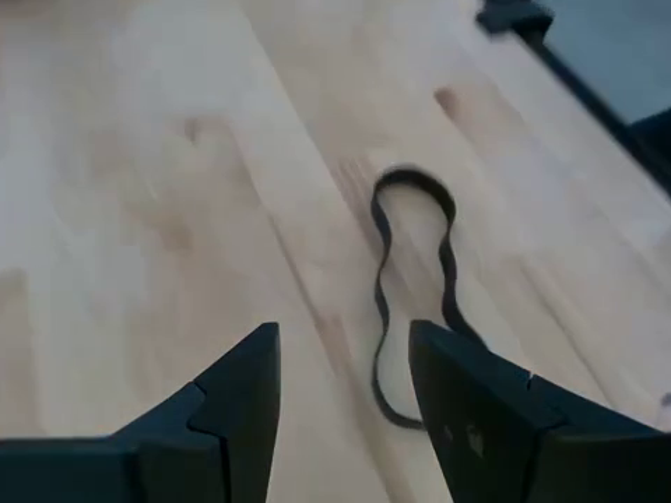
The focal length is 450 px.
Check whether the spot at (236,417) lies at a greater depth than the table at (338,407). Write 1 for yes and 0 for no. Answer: 0
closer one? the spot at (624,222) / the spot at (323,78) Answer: The spot at (624,222) is closer to the camera.
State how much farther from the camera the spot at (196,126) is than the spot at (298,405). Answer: It's 8.1 cm deeper.
